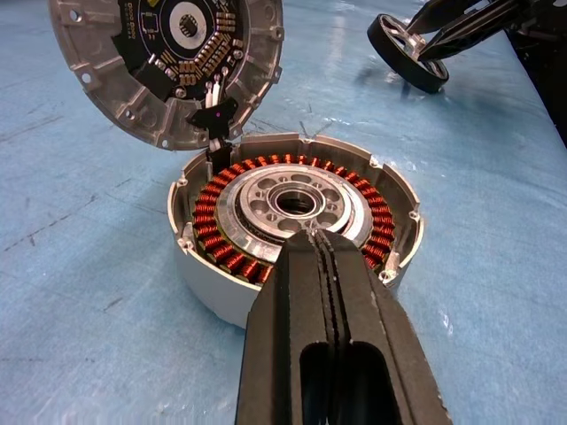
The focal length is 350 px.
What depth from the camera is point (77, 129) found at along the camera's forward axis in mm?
219

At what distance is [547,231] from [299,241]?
163 mm

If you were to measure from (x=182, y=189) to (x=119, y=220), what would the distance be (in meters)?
0.046

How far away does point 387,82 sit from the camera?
32.3 cm

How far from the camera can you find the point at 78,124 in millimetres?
224

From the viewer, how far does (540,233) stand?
0.588 feet

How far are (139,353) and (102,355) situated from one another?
0.47 inches

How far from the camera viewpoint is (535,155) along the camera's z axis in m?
0.243

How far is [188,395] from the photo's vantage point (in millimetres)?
108

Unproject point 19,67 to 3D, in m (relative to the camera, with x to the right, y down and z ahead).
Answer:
(-0.220, -0.123, 0.285)

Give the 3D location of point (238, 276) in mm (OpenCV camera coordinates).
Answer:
(-15, 20, 115)

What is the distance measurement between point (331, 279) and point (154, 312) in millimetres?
84

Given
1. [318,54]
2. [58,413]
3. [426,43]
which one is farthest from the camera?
[318,54]

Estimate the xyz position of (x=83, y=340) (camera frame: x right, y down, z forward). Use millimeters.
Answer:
(-69, 43, 118)

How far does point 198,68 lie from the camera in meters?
0.141

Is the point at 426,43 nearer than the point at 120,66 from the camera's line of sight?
No

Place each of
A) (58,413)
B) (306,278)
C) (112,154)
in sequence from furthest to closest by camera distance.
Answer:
(112,154), (58,413), (306,278)

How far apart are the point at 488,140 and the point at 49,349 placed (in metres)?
0.285

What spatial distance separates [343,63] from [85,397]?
1.142 ft

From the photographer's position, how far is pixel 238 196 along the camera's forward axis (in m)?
0.141

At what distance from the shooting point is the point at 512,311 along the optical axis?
14.2 cm

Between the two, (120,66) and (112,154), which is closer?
(120,66)

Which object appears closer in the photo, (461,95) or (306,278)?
(306,278)
